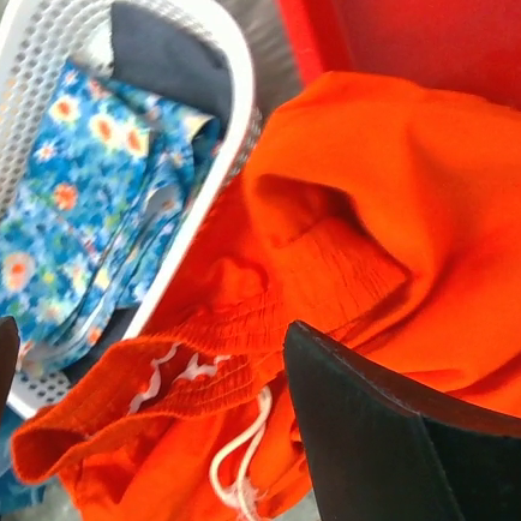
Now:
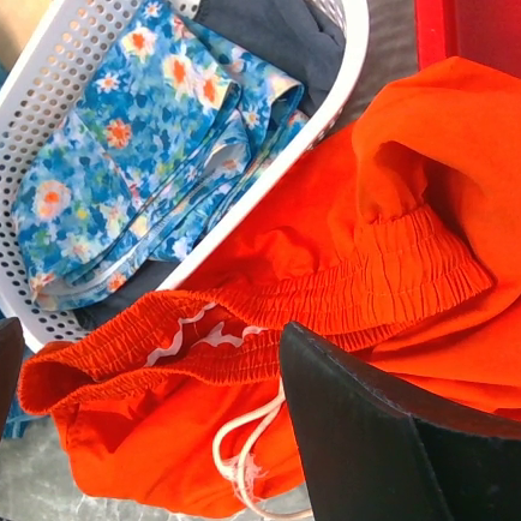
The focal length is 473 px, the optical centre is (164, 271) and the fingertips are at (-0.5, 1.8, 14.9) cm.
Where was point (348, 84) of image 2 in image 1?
[245, 114]
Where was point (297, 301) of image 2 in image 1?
[251, 323]
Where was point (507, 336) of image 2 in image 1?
[434, 322]
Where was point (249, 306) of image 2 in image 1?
[208, 337]
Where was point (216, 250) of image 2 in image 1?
[168, 289]
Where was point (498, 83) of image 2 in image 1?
[371, 88]
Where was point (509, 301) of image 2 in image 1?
[426, 290]
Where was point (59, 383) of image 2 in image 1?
[52, 447]
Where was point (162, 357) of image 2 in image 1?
[144, 401]
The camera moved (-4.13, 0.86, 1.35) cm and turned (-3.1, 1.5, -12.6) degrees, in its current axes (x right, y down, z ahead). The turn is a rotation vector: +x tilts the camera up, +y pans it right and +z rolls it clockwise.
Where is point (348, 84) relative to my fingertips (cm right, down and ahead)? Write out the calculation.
Match in image 1: (245, 114)
Lens distortion: small
With the camera's turn undone = (245, 114) rotated by (3.1, -1.5, 12.6) degrees = (269, 107)
Disparity in x = 269 - 348 = -79 px
Pixels from centre = 269 - 164 = 105 px
Depth = (focal length * move right - pixels from centre * move ahead) / disparity = (473 * (-4.13) - 105 * 1.35) / (-79) = (-1953.49 - 141.75) / (-79) = -2095.24 / (-79) = 26.5 cm
Right of the camera ~ 10.4 cm
Down from the camera ~ -10.6 cm
From the fingertips = (right, down, depth) - fingertips = (10.4, -10.6, 26.5) - (-0.5, 1.8, 14.9) = (10.9, -12.4, 11.6) cm
Would closing now pinch that exact spot? no
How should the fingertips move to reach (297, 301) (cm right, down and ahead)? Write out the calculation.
Match in image 1: (251, 323)
Lens distortion: small
With the camera's turn undone = (251, 323) rotated by (3.1, -1.5, 12.6) degrees = (227, 313)
Disparity in x = 227 - 297 = -70 px
Pixels from centre = 227 - 164 = 63 px
Depth = (focal length * move right - pixels from centre * move ahead) / disparity = (473 * (-4.13) - 63 * 1.35) / (-70) = (-1953.49 - 85.05) / (-70) = -2038.54 / (-70) = 29.1 cm
Right of the camera = (x - centre x) * depth / focal length = (297 - 164) * 29.1 / 473 = 8.2 cm
Down from the camera = (y - centre y) * depth / focal length = (301 - 271) * 29.1 / 473 = 1.8 cm
From the fingertips = (right, down, depth) - fingertips = (8.2, 1.8, 29.1) - (-0.5, 1.8, 14.9) = (8.7, 0.0, 14.2) cm
Would closing now pinch that exact spot? no
